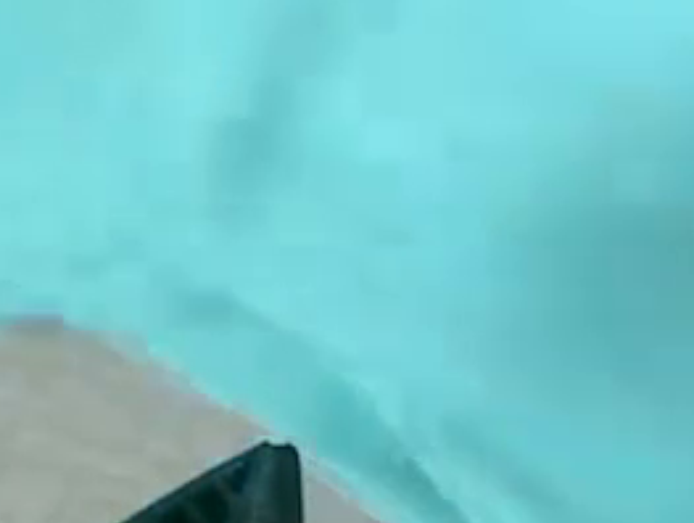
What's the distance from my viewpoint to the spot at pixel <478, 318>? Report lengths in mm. 184 mm.
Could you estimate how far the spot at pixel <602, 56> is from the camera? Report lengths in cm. 16.3 cm.
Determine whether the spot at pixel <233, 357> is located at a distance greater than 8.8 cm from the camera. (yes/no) Yes.
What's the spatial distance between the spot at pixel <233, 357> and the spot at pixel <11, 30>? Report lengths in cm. 6.0 cm.
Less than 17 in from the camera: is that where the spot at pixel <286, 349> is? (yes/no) Yes.
